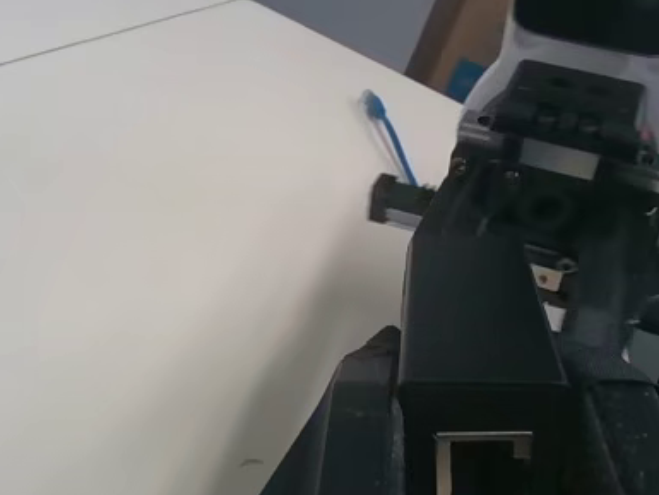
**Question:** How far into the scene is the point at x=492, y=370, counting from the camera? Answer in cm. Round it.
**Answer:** Estimated at 7 centimeters.

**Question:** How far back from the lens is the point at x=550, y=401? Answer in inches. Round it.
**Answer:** 3 inches.

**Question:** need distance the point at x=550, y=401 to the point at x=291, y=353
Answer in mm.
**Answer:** I'd say 193 millimeters.

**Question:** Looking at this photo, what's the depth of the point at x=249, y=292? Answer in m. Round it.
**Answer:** 0.28 meters or so.

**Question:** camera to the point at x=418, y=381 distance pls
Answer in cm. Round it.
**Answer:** Depth: 7 centimeters.

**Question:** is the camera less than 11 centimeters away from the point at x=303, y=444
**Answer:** Yep.

